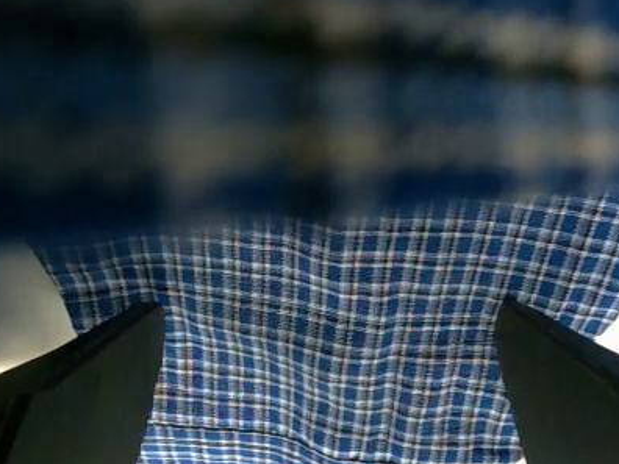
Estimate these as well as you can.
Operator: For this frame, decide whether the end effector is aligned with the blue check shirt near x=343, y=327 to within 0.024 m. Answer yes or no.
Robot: Yes.
